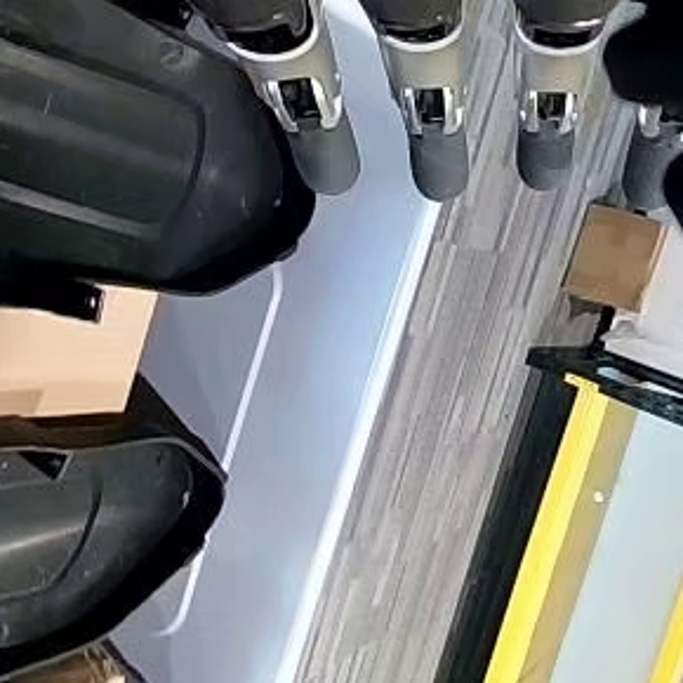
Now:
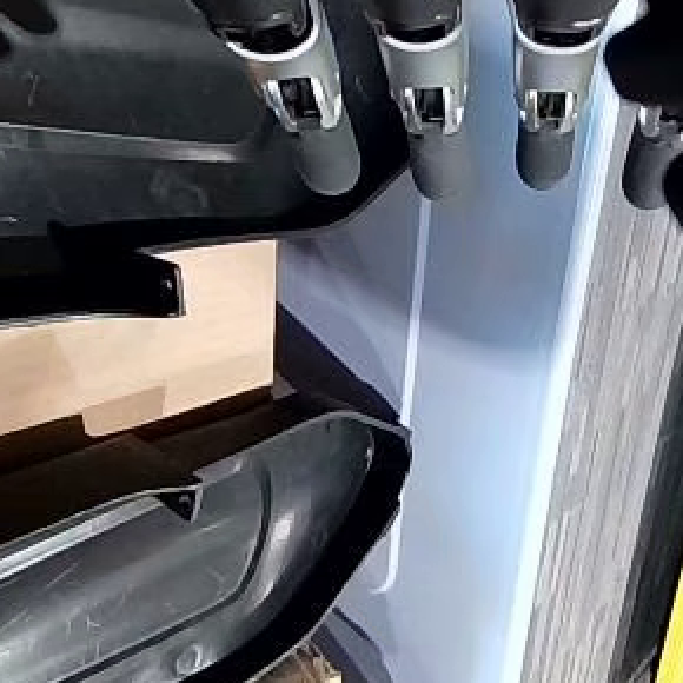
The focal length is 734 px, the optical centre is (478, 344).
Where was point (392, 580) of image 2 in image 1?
[180, 621]
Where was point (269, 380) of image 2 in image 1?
[121, 409]
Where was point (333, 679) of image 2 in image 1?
[117, 679]
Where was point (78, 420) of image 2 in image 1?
out of view
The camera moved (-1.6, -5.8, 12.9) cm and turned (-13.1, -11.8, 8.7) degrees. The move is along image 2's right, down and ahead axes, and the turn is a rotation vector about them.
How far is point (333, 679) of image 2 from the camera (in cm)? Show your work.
Match in image 1: (117, 679)
Lens distortion: small
Without the rotation = (117, 679) rotated by (13.1, 11.8, -8.7) degrees = (343, 510)
Disparity in y = 510 - 679 = -169 px
Pixels from centre = 510 - 344 = 166 px
Depth = (focal length * move down - pixels from centre * move ahead) / disparity = (734 * (-5.8) - 166 * 12.9) / (-169) = (-4257.2 - 2141.4) / (-169) = -6398.6 / (-169) = 37.9 cm
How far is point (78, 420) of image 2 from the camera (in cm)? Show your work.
Match in image 1: out of view, so can't triangulate
Depth by eye ≈ 28.4 cm
